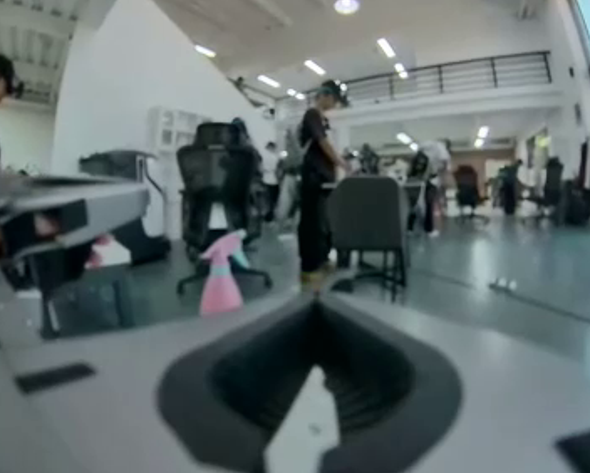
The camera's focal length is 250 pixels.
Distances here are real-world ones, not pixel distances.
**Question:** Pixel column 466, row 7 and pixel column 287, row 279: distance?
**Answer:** My estimate is 6.67 m.

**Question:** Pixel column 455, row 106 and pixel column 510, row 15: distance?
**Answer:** My estimate is 2.58 m.

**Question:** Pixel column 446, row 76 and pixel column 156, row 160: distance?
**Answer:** My estimate is 5.88 m.

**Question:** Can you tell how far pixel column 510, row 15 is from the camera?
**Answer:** Roughly 2.86 m from the viewpoint.

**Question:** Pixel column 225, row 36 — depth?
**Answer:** It's about 6.47 m away.

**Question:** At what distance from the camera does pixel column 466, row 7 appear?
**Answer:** Somewhere near 3.31 m.

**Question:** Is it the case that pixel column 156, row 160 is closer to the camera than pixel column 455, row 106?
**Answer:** yep

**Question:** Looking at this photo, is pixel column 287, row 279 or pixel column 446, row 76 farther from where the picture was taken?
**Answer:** It's pixel column 446, row 76.

